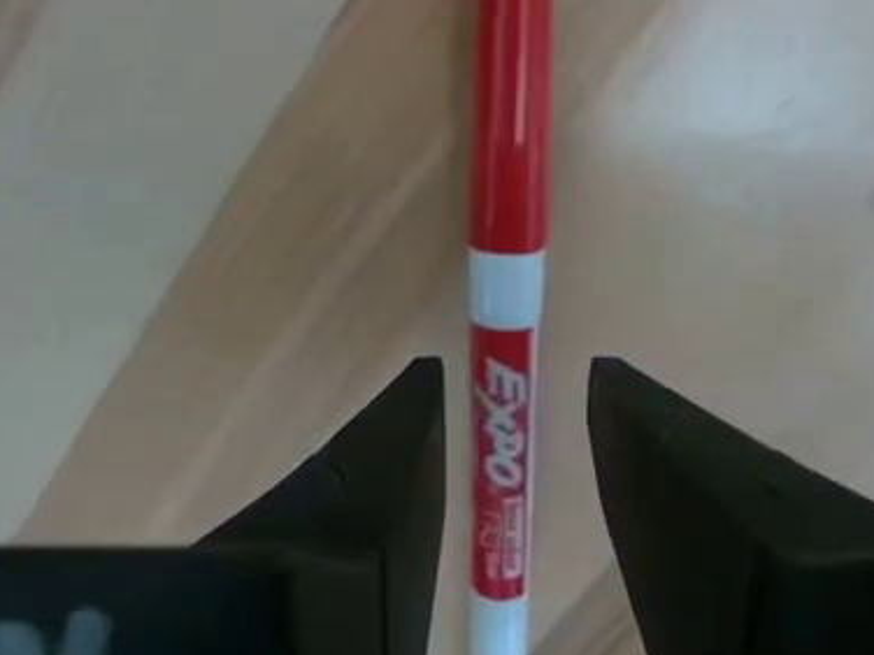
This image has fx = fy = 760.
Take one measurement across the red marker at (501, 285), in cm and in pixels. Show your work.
Physical size ≈ 1.1 cm
Edges: (471, 284), (543, 287)
Size in pixels = √((543 − 471)² + (287 − 284)²) = 72 px
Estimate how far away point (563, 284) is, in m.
0.118
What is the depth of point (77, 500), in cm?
12.8
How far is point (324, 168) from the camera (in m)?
0.114
